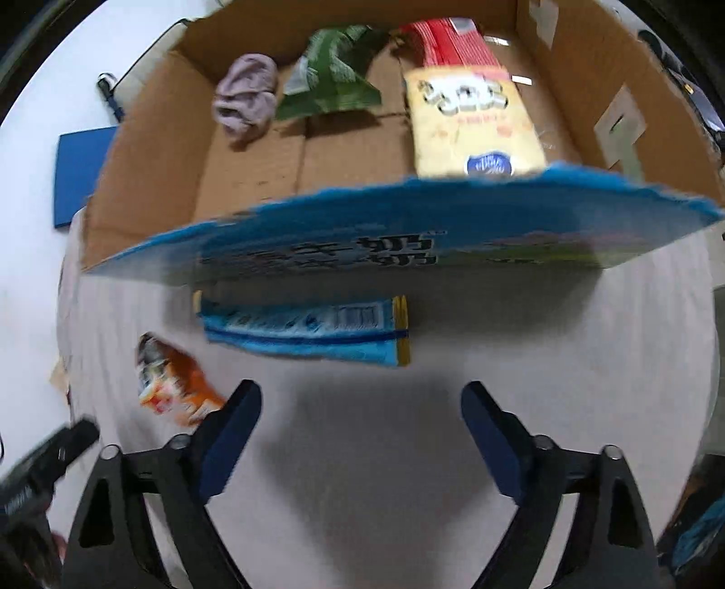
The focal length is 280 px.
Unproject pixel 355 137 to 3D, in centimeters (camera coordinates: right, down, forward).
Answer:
(-0.2, -12.1, 17.8)

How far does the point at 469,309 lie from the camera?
0.493ft

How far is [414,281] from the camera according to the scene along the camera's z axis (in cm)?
16.3

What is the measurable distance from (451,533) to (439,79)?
0.898ft

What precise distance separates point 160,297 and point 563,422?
1.152 ft

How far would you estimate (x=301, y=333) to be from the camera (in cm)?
17.6

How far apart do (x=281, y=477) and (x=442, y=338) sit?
155 millimetres

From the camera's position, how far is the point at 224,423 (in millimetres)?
75

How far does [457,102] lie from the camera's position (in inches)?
3.98

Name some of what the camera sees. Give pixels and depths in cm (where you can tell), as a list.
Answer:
- green bag (333,75): 14.4 cm
- yellow bag (471,122): 9.9 cm
- long blue snack bag (308,328): 17.4 cm
- red bag (453,41)
- cardboard box (150,150): 17.6 cm
- pink pouch (247,97): 18.8 cm

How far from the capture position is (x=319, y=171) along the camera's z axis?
0.187m

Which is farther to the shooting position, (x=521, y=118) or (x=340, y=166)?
(x=340, y=166)

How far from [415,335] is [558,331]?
87 millimetres

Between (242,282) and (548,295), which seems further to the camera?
(242,282)

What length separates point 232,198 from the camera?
218 millimetres

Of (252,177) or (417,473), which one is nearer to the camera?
(417,473)

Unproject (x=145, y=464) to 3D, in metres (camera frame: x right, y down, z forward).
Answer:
(-0.059, 0.044, 0.051)

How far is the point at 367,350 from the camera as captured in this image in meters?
0.162
